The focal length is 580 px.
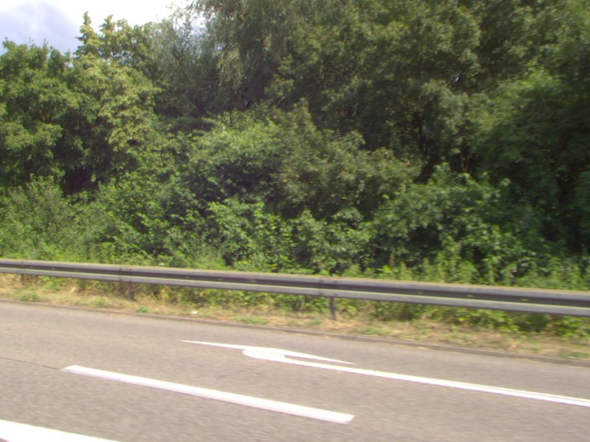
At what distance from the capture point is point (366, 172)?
12.9m

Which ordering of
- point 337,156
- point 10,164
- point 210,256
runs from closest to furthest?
1. point 210,256
2. point 337,156
3. point 10,164

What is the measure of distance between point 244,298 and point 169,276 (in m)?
1.43

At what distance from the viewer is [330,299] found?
32.5 ft

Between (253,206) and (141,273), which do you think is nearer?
(141,273)

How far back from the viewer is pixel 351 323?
9.04 metres

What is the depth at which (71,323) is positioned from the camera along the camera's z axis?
8.86 metres

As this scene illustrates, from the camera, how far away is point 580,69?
10.5m

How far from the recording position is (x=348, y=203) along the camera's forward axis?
44.2ft

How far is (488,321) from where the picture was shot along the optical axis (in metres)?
8.98

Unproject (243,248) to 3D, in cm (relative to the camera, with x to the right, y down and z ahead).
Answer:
(-129, 65, 1406)

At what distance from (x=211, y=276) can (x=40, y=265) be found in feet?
14.0

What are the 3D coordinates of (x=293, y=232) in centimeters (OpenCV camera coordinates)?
(-7, 26, 1428)

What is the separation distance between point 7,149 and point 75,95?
5448 mm

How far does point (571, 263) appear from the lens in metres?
10.9

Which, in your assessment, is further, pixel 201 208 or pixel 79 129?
pixel 79 129

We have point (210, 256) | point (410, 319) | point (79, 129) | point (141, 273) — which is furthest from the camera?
point (79, 129)

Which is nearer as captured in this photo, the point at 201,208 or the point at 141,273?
the point at 141,273

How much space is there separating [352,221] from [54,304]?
6895mm

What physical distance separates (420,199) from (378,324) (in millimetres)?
3888

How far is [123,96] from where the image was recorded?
88.8 ft

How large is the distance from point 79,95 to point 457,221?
1935cm

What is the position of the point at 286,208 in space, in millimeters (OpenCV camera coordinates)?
(-242, -308, 14139)
